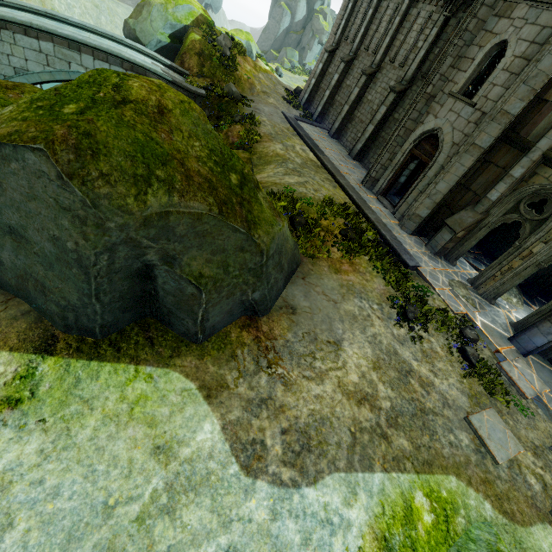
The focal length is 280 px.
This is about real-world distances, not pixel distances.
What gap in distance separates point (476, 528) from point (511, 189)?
10.8m

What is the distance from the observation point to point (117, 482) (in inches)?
149

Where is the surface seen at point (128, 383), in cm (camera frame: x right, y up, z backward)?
(-249, -182, -467)

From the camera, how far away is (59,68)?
1394 centimetres

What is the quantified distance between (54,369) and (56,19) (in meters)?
20.1

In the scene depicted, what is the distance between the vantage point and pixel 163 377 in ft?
16.2

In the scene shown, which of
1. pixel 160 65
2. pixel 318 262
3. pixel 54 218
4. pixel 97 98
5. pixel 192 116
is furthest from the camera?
pixel 160 65

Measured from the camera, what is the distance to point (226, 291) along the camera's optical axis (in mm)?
5527

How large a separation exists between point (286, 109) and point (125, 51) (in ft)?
36.4

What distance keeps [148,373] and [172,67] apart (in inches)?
791

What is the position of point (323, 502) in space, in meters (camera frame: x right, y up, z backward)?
(0.79, -3.72, -4.54)

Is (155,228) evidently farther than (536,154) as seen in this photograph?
No

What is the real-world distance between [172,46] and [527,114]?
2154 cm

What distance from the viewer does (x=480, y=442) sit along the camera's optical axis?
6.43 m

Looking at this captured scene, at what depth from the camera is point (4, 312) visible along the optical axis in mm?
4707

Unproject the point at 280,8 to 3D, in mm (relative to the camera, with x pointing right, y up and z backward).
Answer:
(898, 50699, -52250)

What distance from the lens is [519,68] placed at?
31.6 ft

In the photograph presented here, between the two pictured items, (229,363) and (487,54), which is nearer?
(229,363)

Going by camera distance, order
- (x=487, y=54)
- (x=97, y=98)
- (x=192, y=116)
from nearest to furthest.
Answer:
(x=97, y=98) → (x=192, y=116) → (x=487, y=54)

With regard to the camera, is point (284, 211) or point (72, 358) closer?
point (72, 358)

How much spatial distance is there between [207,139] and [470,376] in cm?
926

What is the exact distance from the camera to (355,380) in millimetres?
6473

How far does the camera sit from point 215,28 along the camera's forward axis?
21641 mm
